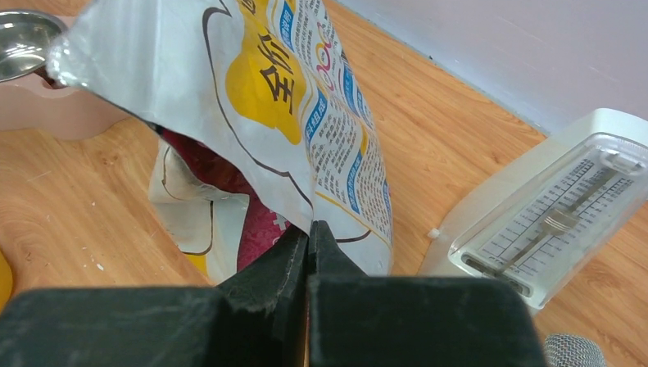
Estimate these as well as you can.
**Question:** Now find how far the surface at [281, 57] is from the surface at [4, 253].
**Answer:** Estimated: 34.4 centimeters.

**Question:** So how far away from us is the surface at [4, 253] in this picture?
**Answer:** The camera is 31.4 centimeters from the surface at [4, 253].

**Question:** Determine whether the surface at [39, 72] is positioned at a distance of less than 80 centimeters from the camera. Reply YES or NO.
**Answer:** YES.

